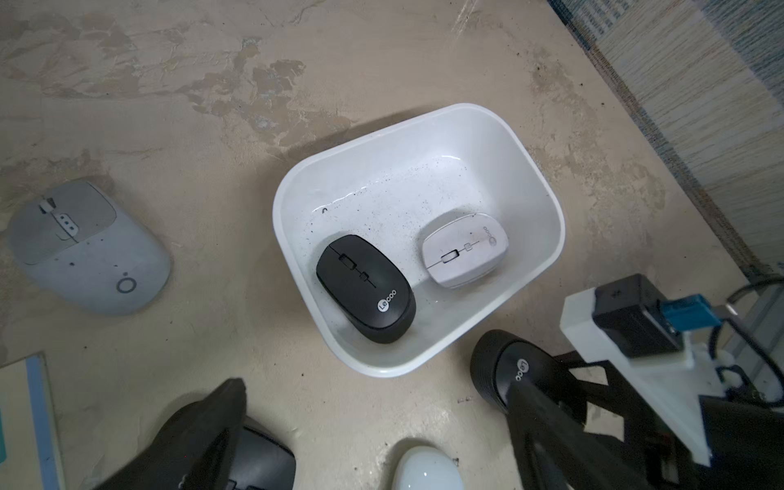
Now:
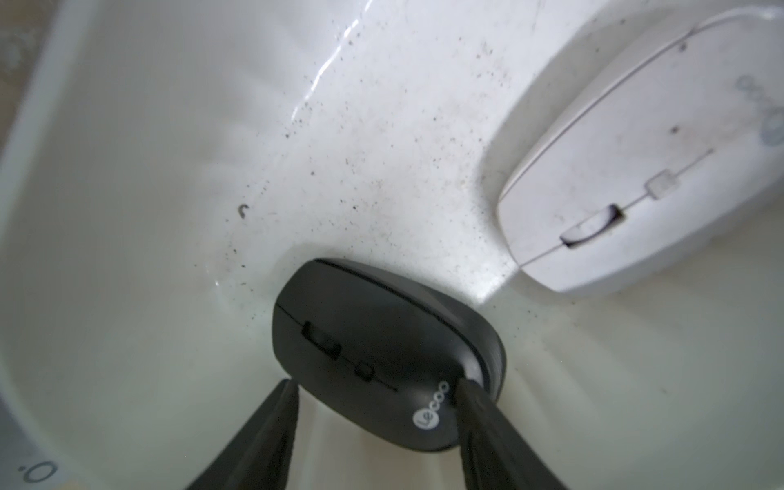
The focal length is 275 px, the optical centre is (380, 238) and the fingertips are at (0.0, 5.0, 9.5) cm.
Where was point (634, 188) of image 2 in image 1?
[461, 245]
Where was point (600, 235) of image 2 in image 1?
[452, 260]
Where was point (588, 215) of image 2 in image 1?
[449, 251]
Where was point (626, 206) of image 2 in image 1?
[459, 251]
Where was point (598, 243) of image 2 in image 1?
[452, 262]
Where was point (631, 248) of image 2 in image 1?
[461, 267]
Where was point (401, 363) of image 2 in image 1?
[380, 278]
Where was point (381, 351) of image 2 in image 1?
[373, 271]
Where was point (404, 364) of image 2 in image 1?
[381, 278]
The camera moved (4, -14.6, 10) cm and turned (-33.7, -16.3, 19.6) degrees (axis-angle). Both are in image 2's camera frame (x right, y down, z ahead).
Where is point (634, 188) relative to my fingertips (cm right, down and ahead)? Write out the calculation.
Match in image 1: (461, 245)
Lens distortion: small
Corrected for the turn = (461, 245) rotated by (33.7, 16.3, -19.6) degrees = (552, -9)
Shift in y = -9 - 188 = -197 px
Pixels from centre = -9 - 238 = -247 px
Depth = (focal length × move down - pixels from centre × move ahead) / shift = (275 × (-14.6) - (-247) × 10) / (-197) = (-4015 - (-2470)) / (-197) = -1545 / (-197) = 7.8 cm
Right of the camera = (x - centre x) × depth / focal length = (634 - 380) × 7.8 / 275 = 7.2 cm
Down from the camera = (y - centre y) × depth / focal length = (188 - 238) × 7.8 / 275 = -1.4 cm
Offset = (right, down, depth) - fingertips = (7.2, -1.4, 7.8) - (0.0, 5.0, 9.5) = (7.2, -6.4, -1.7) cm
Would the fingertips close on that exact spot? no
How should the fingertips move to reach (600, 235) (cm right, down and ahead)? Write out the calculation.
Match in image 1: (452, 260)
Lens distortion: small
Corrected for the turn = (452, 260) rotated by (33.7, 16.3, -19.6) degrees = (540, 23)
Shift in y = 23 - 235 = -212 px
Pixels from centre = 23 - 238 = -215 px
Depth = (focal length × move down - pixels from centre × move ahead) / shift = (275 × (-14.6) - (-215) × 10) / (-212) = (-4015 - (-2150)) / (-212) = -1865 / (-212) = 8.8 cm
Right of the camera = (x - centre x) × depth / focal length = (600 - 380) × 8.8 / 275 = 7.0 cm
Down from the camera = (y - centre y) × depth / focal length = (235 - 238) × 8.8 / 275 = -0.1 cm
Offset = (right, down, depth) - fingertips = (7.0, -0.1, 8.8) - (0.0, 5.0, 9.5) = (7.0, -5.1, -0.7) cm
Would the fingertips close on that exact spot? no
